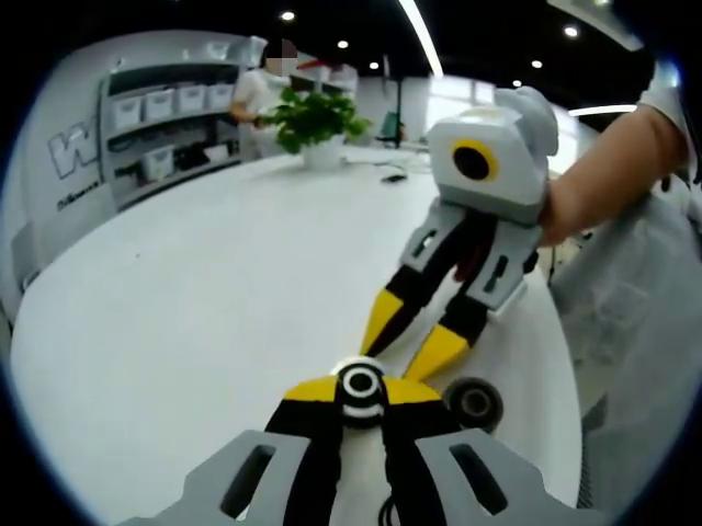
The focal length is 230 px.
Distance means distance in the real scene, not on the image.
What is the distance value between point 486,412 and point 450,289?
142mm

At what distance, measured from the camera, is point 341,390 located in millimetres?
115

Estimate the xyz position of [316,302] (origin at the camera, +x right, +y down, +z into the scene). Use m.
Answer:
(-0.036, 0.031, 0.205)

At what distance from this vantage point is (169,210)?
0.45 metres

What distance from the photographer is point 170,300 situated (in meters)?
0.19

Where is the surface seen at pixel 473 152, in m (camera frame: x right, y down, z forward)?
(0.063, -0.063, 0.104)

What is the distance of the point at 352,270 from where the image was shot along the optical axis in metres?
0.25

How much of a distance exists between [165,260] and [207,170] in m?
2.43

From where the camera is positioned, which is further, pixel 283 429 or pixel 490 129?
pixel 490 129

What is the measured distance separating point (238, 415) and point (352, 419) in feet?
0.24

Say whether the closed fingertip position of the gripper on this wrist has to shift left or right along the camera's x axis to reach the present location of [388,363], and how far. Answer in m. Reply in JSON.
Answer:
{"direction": "right", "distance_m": 0.019}

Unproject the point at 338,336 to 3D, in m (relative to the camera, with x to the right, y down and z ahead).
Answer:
(-0.014, 0.052, 0.174)

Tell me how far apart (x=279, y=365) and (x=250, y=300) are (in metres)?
0.08

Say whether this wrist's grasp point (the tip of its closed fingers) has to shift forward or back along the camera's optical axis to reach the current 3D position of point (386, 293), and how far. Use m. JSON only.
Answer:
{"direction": "forward", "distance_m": 0.038}

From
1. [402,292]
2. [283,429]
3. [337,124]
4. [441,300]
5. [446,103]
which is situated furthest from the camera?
[446,103]

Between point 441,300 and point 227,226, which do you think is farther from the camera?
point 227,226

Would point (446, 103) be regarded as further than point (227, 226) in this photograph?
Yes

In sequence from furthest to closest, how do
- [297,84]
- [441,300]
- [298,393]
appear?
[297,84] > [441,300] > [298,393]

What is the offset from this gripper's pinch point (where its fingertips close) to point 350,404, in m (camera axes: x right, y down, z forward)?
(-0.007, 0.015, -0.005)

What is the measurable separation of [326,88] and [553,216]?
4223 mm

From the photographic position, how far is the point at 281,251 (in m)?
0.28

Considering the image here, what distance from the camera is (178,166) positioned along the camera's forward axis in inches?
61.62

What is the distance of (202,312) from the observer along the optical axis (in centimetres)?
18.2

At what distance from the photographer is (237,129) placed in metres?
2.24

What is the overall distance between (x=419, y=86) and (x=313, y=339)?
5.66 metres

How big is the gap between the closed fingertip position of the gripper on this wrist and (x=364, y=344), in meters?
0.03

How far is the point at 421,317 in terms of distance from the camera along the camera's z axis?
19.4 cm
